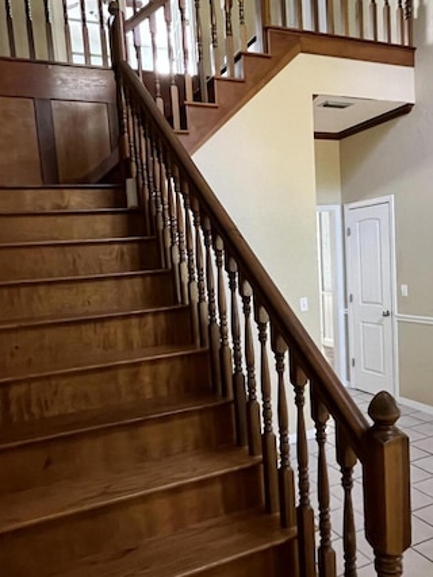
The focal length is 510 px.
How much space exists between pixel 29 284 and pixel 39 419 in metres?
0.67

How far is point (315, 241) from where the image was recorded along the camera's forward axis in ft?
12.5

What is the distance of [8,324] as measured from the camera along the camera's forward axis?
2092 millimetres

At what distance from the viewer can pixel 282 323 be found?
1645 millimetres

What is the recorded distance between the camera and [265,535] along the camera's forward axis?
5.49 feet

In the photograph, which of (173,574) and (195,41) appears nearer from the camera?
(173,574)

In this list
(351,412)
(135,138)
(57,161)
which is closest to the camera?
(351,412)

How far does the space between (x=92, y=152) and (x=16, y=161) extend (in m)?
0.53

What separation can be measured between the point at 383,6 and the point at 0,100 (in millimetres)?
3158

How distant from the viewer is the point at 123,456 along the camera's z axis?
1871 millimetres

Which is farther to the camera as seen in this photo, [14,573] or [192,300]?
[192,300]

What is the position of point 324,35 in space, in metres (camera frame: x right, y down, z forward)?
(0.78, -1.81, 3.77)

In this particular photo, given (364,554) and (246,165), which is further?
(246,165)

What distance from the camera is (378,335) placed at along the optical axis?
4921mm

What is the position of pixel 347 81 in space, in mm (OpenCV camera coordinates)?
(985, -1546, 3914)

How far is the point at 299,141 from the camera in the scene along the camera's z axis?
3.73 metres

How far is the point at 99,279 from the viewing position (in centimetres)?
244

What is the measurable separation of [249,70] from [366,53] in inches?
43.1

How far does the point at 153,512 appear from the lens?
1.70 meters

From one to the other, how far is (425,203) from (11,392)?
3.62m

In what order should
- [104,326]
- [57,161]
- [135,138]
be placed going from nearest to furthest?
[104,326], [135,138], [57,161]

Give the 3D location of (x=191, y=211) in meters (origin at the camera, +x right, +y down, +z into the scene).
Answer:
(-0.11, -0.34, 2.29)

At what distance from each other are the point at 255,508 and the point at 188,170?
1412mm
